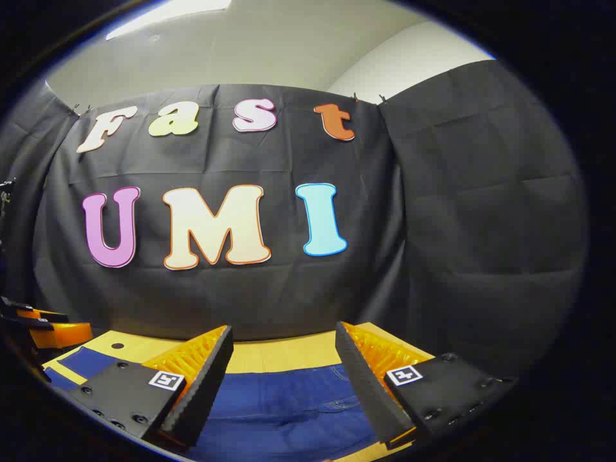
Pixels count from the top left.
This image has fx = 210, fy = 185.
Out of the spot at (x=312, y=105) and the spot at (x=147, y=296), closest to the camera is the spot at (x=147, y=296).
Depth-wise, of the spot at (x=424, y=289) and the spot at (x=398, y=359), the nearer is the spot at (x=398, y=359).
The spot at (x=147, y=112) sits 58cm from the camera.
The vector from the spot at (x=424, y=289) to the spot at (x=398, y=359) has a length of 92cm.
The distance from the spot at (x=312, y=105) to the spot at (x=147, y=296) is 128cm.
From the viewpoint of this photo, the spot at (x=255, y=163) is 76cm away.
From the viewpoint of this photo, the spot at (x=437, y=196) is 76cm away.
